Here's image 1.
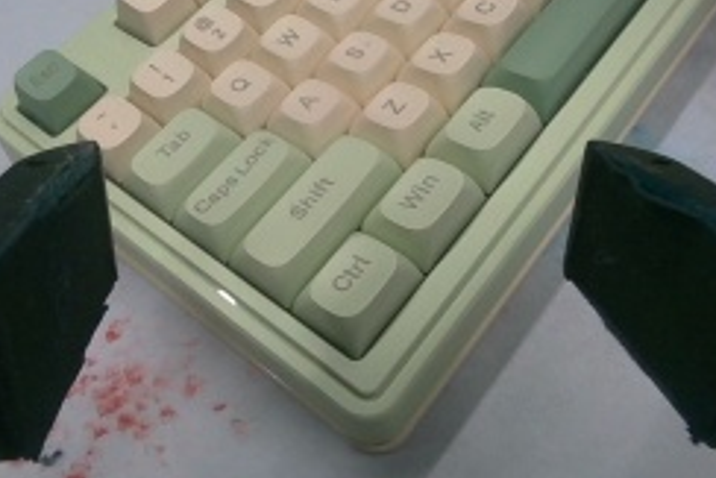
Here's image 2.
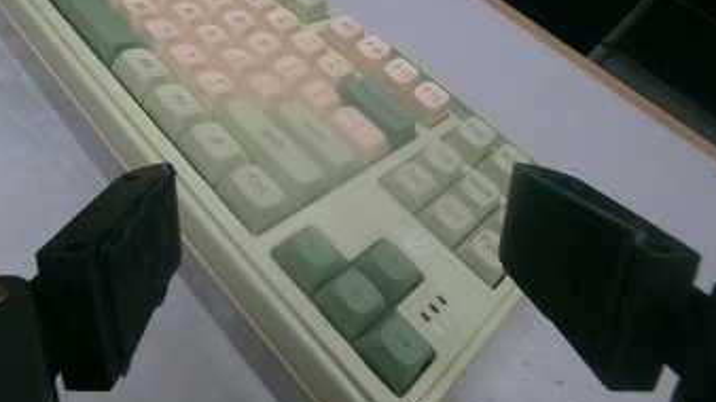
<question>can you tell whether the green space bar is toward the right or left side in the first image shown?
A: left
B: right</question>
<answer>B</answer>
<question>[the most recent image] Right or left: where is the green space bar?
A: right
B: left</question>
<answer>B</answer>
